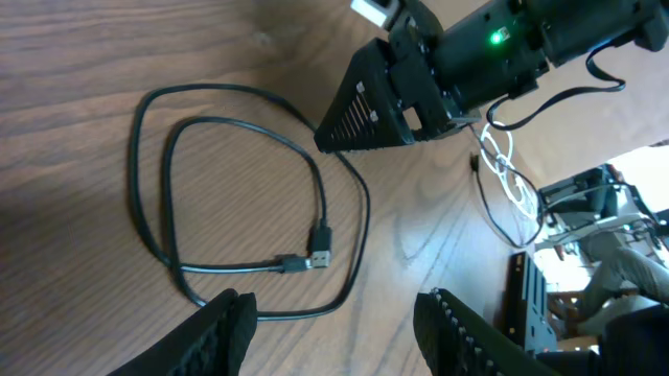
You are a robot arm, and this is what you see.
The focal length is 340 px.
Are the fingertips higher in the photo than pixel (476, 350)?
yes
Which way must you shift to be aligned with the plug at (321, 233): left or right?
left
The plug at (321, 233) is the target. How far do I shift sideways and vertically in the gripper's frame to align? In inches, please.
left 0.5 in / down 3.1 in
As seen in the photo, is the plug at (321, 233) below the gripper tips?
no
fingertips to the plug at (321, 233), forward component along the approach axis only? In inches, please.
6.2 in
